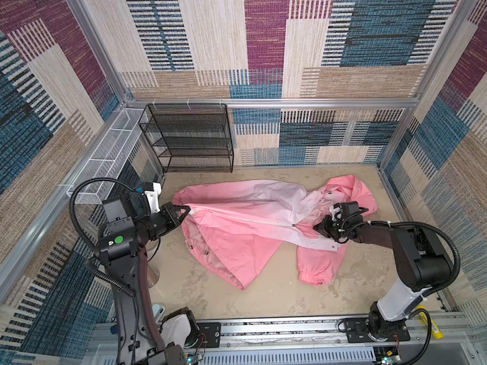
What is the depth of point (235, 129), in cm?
109.1
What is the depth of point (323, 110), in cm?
101.9
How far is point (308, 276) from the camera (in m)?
0.844
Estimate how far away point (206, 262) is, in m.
0.899
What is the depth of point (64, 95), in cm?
66.6
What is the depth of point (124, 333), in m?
0.383
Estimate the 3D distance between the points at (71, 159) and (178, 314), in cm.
55.8
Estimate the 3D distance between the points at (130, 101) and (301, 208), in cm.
82.1
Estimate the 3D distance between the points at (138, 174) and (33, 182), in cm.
48.5
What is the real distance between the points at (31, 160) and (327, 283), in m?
0.945
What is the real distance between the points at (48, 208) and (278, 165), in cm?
93.6
